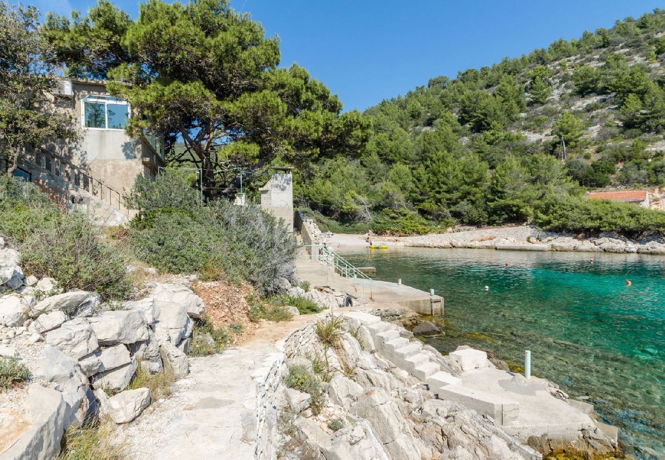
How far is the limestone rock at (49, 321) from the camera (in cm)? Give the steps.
Endpoints: (35, 327), (66, 316)
Physical span ~ 36.7 cm
Span in pixels = sqrt((66 - 35)**2 + (327 - 316)**2) = 33 px
Focal length ~ 370 px
Distance from the camera = focal length * physical span / span in pixels = 370 * 36.7 / 33 = 411.5 cm
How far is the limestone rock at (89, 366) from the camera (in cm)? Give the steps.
Endpoints: (81, 370), (100, 359)
Physical span ~ 23.9 cm
Span in pixels = sqrt((100 - 81)**2 + (370 - 359)**2) = 22 px
Distance from the camera = focal length * physical span / span in pixels = 370 * 23.9 / 22 = 402.0 cm
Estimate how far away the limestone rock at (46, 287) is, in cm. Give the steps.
Endpoints: (34, 288), (61, 288)
Physical span ~ 35.1 cm
Span in pixels = 61 - 34 = 27 px
Distance from the camera = focal length * physical span / span in pixels = 370 * 35.1 / 27 = 481.0 cm
